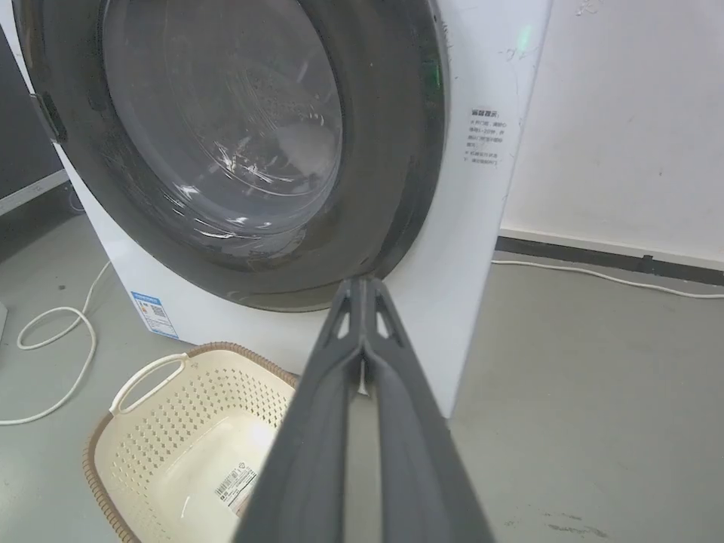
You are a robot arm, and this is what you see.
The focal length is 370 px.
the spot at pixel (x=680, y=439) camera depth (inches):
23.1
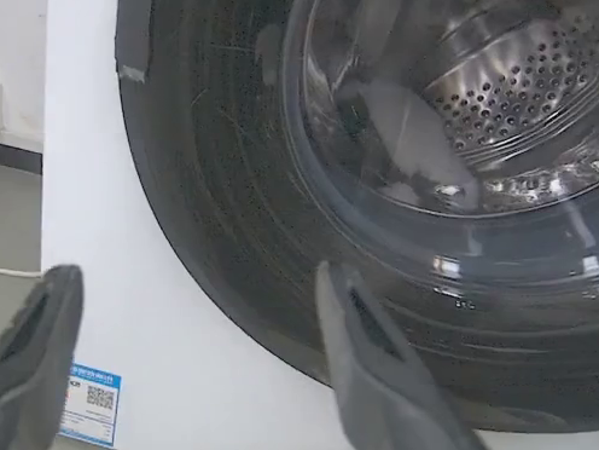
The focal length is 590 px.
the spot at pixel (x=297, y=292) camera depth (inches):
16.7
